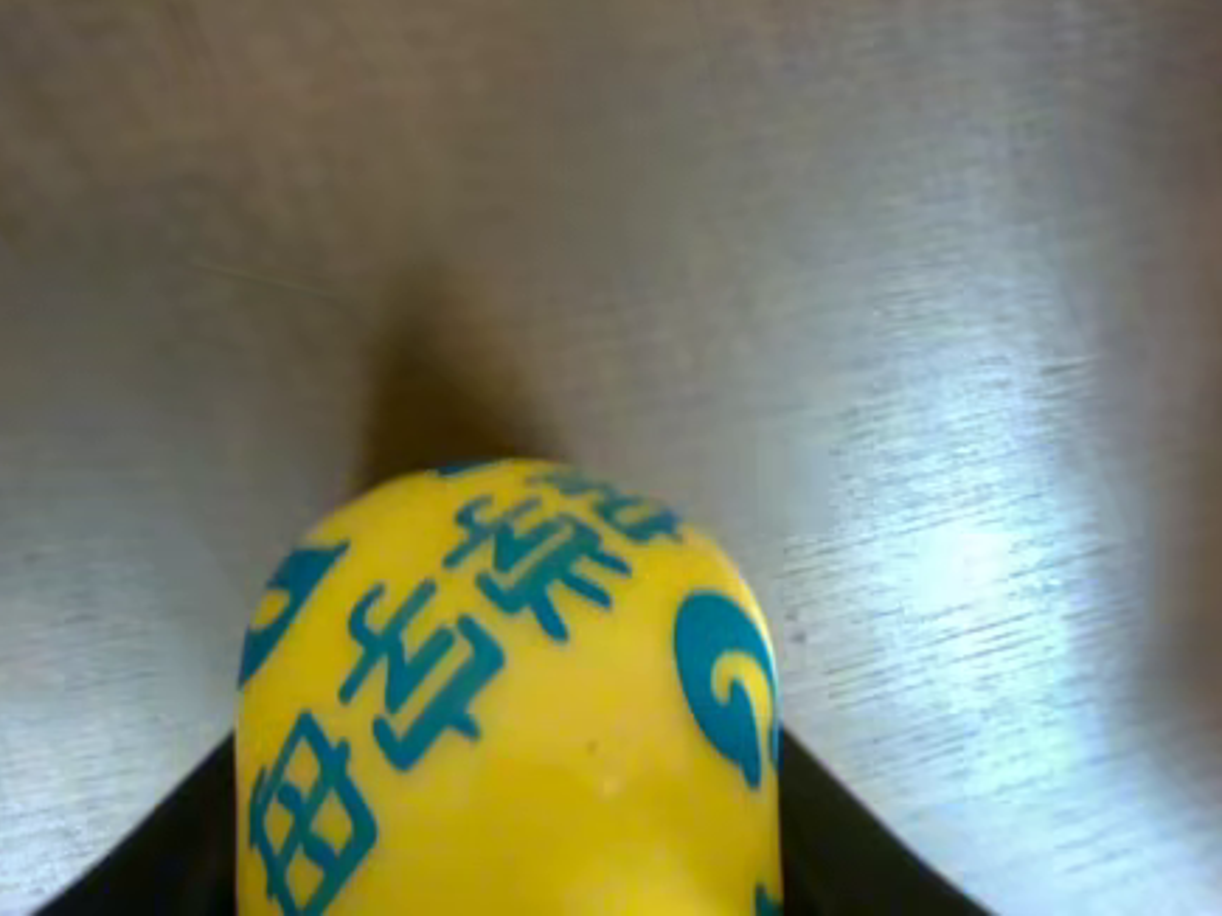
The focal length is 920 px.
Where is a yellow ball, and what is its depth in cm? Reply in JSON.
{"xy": [504, 757], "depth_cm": 5.7}
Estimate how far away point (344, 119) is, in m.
0.10
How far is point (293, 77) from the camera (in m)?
0.09
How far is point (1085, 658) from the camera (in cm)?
13.3
